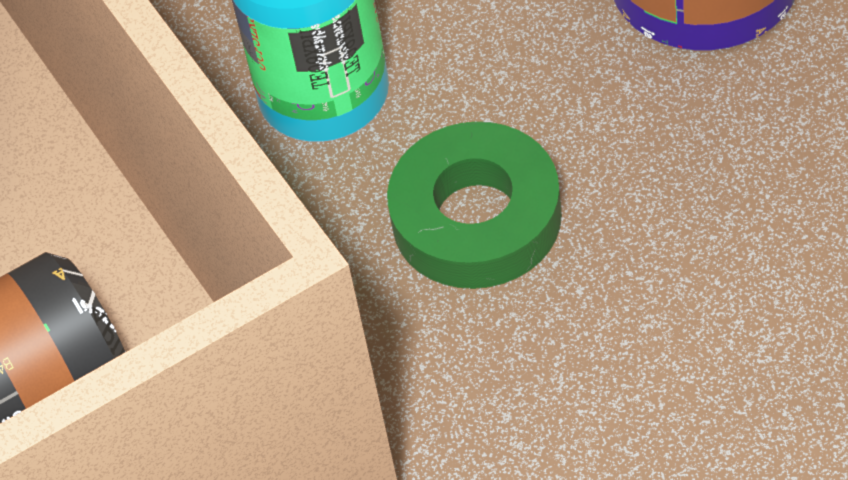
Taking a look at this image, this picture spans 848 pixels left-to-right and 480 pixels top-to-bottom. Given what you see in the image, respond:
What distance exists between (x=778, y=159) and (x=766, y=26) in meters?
0.062

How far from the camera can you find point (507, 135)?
3.601ft

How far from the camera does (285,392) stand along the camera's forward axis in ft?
3.018

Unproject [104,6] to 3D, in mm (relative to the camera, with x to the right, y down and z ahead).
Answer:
(-114, -83, 965)

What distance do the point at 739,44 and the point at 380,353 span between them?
0.670 ft

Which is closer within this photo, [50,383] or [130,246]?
[50,383]

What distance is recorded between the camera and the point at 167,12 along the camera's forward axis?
117.8cm

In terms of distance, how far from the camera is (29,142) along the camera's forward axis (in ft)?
3.744

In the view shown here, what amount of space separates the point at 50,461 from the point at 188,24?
13.54 inches

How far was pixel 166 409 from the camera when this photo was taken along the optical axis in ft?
2.911

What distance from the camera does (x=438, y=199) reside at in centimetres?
109.9

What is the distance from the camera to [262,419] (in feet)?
3.031

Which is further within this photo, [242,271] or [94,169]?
[94,169]

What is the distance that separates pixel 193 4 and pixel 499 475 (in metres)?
0.275

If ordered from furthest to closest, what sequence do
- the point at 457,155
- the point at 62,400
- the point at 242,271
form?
the point at 457,155, the point at 242,271, the point at 62,400

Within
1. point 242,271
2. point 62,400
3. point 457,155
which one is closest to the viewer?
point 62,400

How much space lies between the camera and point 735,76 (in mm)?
1127

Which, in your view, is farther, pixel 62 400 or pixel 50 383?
pixel 50 383

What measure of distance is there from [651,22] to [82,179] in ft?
0.806

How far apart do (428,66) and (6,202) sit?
186 mm

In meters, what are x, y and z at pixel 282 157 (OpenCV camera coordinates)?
(-0.059, -0.034, 1.127)

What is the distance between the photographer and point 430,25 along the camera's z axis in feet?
3.802

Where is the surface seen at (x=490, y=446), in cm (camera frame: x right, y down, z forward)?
(2.6, 7.9, 103.9)
